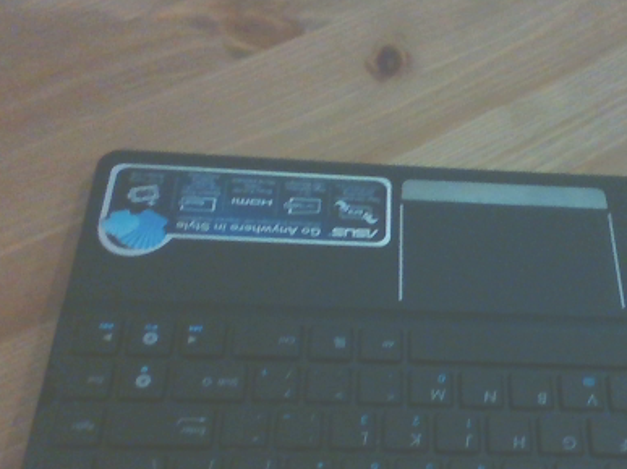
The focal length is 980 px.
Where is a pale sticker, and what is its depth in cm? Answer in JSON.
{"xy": [247, 211], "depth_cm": 36.9}
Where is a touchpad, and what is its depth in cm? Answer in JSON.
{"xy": [506, 259], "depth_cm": 36.9}
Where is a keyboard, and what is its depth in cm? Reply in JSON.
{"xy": [462, 464], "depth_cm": 32.3}
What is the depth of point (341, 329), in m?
0.35
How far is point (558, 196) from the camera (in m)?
0.39
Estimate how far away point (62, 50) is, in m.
0.43
